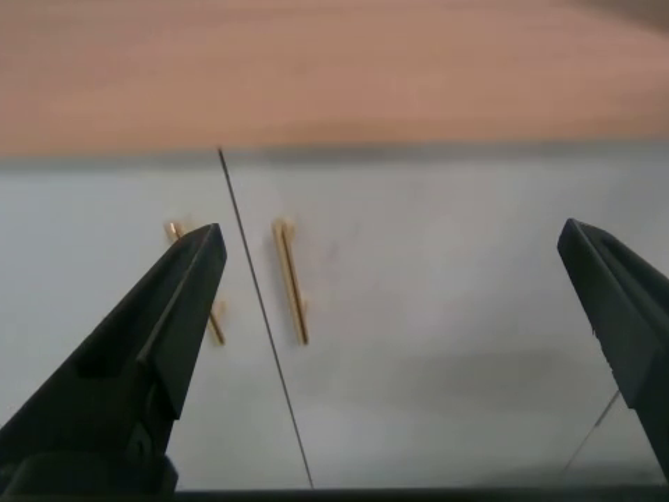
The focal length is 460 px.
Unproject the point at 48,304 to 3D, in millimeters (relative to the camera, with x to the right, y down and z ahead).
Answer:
(-275, 52, 452)

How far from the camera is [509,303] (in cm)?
43.8

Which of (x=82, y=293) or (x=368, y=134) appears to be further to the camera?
(x=82, y=293)

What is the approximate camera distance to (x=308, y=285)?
0.423 meters

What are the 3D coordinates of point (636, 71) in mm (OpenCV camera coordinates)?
(235, -140, 344)

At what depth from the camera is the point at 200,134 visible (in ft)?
1.005

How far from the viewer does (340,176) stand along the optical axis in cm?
33.2

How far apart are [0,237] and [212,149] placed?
209mm

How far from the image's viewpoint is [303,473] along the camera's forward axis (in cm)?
78.6

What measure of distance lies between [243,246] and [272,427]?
363 mm

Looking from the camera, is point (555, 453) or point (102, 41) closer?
point (102, 41)

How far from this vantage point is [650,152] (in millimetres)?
311

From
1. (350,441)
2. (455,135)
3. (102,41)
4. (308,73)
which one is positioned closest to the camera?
(455,135)

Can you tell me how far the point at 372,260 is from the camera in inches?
15.61

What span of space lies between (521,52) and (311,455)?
2.084 ft

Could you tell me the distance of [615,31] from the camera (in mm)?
423

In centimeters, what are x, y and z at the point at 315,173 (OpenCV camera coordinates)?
(-1.4, -5.5, 33.1)

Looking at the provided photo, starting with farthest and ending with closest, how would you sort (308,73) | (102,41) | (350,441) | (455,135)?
(350,441), (102,41), (308,73), (455,135)

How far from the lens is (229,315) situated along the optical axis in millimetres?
459

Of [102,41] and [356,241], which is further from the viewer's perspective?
[102,41]

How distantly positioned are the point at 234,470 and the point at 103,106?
2.124 ft

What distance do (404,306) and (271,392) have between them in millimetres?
233

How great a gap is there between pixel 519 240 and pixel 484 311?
0.100 m
